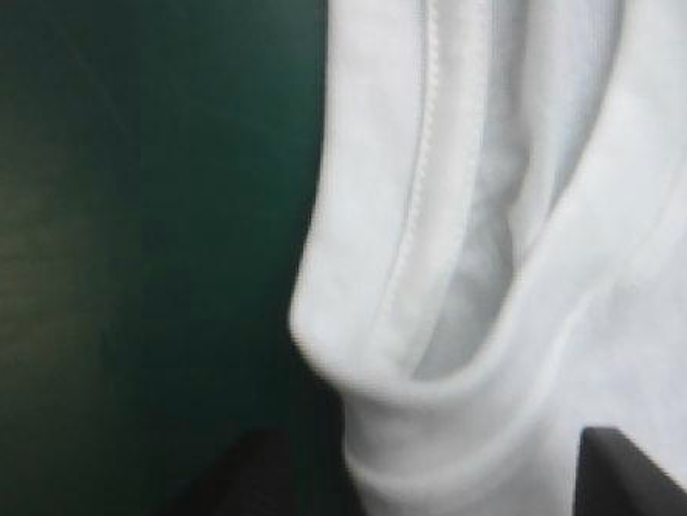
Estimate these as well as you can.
### sideways + vertical offset from gripper axis to the T-shirt at pixel (x=454, y=337)
The offset is 3 mm to the right and 15 mm up.

### In the direction the gripper is pointing, how far off is the T-shirt at pixel (x=454, y=337)?
Still 22 mm.

